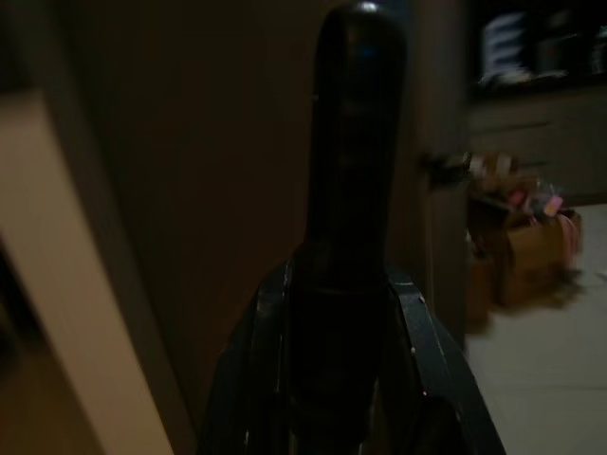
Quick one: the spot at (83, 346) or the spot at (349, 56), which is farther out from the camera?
the spot at (83, 346)
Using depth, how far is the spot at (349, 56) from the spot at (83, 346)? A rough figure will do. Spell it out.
fifty-nine centimetres
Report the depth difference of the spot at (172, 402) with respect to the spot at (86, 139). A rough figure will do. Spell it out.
twelve centimetres
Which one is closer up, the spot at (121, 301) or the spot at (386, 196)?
the spot at (386, 196)
